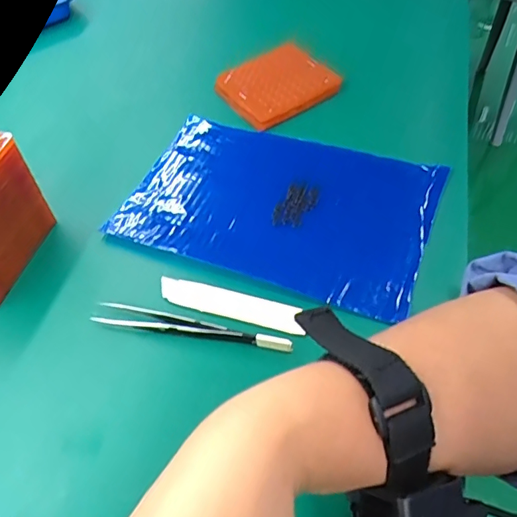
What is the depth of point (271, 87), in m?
0.448
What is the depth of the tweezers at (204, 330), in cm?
30.9
